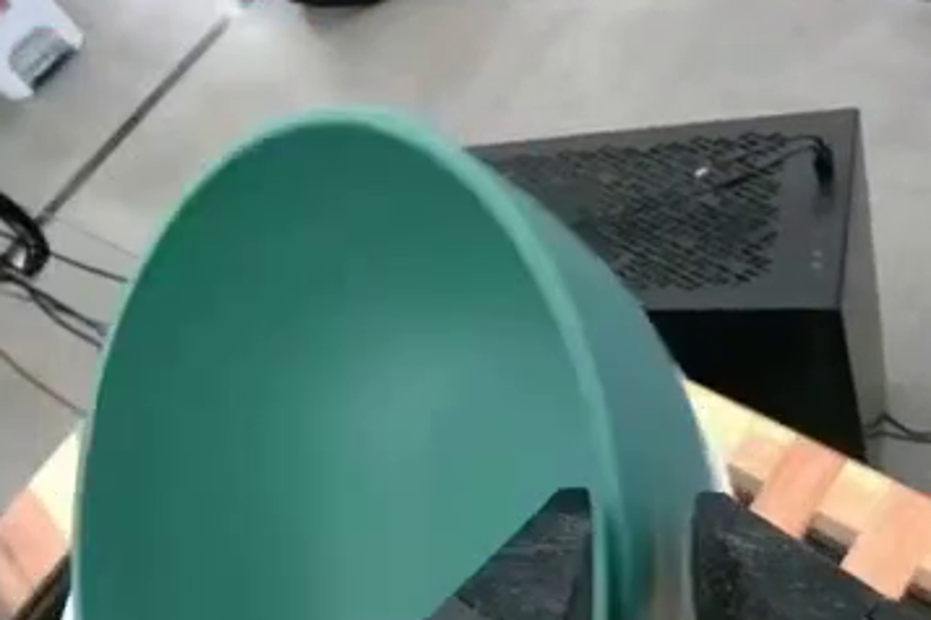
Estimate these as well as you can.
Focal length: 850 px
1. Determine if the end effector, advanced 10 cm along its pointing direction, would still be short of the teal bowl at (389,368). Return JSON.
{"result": false}
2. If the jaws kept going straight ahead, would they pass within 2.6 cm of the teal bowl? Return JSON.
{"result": false}
